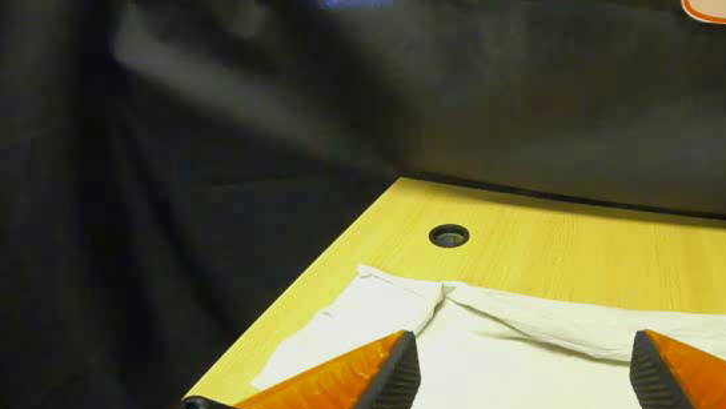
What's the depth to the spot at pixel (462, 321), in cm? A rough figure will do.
32 cm

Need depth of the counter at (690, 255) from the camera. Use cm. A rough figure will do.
30 cm

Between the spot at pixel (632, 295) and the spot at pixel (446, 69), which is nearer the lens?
The spot at pixel (632, 295)

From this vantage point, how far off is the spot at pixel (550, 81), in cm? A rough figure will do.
31 cm

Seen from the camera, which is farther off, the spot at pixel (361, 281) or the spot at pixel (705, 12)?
The spot at pixel (361, 281)

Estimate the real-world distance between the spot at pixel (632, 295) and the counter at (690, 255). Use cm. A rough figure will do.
8 cm

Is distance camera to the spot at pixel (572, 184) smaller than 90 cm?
Yes

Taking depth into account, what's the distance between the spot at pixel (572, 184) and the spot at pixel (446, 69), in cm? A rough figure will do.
18 cm

